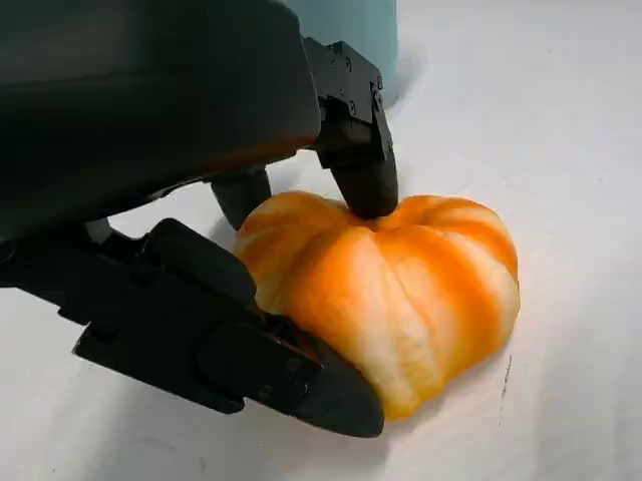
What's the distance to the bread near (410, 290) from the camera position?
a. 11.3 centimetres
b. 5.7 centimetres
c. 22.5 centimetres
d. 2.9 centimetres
a.
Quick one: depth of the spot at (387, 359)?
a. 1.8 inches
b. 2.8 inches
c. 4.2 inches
c.
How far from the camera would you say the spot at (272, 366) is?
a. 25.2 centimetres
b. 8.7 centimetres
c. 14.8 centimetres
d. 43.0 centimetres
b.
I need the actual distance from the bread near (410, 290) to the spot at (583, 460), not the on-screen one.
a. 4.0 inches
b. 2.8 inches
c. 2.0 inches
b.
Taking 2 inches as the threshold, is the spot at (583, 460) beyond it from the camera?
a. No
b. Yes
b.
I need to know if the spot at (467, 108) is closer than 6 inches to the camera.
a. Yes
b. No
b.
